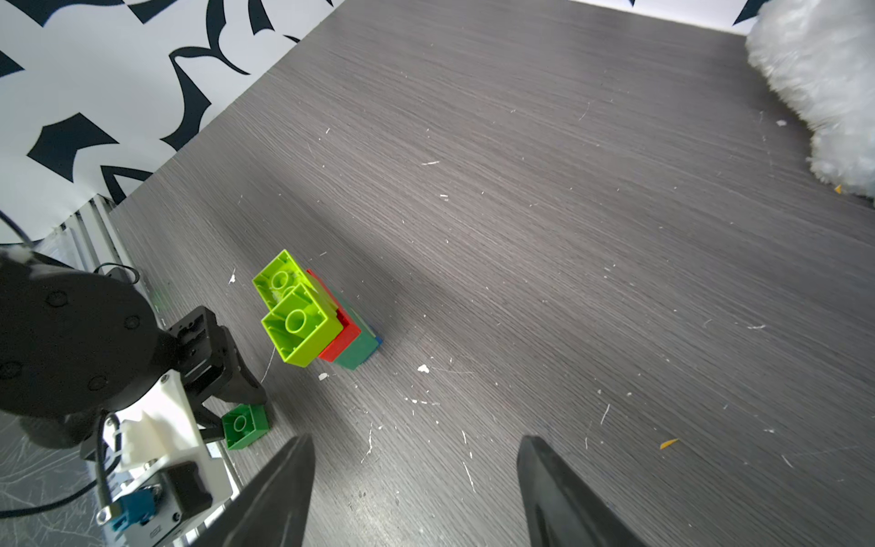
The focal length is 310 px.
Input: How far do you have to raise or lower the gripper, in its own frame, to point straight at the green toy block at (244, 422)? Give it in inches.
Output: 6.5 inches down
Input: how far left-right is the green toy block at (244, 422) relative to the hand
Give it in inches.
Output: 6.9 inches to the left
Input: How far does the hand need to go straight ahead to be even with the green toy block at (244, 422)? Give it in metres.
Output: 0.144 metres
